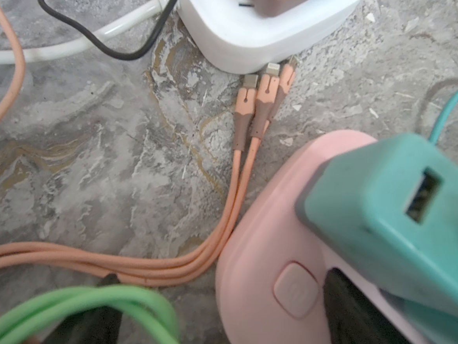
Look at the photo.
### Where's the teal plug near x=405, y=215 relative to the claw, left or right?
right

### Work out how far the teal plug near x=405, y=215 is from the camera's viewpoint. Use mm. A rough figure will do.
59mm

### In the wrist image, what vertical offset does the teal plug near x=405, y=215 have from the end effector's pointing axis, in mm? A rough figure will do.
46mm up

